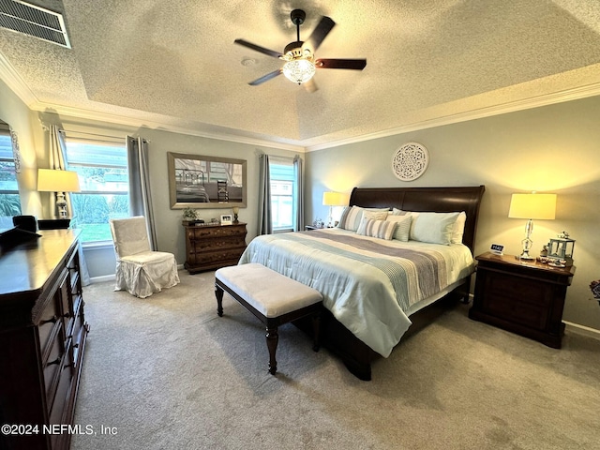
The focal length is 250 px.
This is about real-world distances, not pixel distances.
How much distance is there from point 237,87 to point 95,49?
1.44 metres

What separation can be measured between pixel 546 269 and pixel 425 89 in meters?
2.27

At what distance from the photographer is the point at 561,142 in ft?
8.88

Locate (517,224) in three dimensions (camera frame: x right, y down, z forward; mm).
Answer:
(2674, -6, 3043)

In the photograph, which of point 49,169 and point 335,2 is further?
point 49,169

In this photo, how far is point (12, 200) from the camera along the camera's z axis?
2.11m

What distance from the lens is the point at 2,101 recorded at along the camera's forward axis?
89.7 inches

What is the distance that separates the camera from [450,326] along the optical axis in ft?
8.87

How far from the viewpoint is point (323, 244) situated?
2.93 meters

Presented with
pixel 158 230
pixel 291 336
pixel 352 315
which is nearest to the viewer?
pixel 352 315

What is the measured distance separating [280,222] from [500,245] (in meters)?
4.12

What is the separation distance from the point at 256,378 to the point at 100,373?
1.22m

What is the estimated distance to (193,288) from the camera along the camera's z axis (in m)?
3.61

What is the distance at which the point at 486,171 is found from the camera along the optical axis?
3270mm

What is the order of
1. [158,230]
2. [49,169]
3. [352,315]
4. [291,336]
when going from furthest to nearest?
[158,230]
[49,169]
[291,336]
[352,315]

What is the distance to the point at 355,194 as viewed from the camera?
471cm

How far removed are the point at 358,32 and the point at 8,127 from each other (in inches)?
129

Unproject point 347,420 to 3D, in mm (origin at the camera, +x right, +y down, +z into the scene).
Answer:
(298, 1229, 1553)

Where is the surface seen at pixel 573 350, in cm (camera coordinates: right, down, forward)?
(255, 117, 230)

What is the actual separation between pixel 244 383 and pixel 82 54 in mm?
3220

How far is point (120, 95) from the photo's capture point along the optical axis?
118 inches

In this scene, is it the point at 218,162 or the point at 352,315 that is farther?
the point at 218,162

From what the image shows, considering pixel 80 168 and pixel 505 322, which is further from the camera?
pixel 80 168
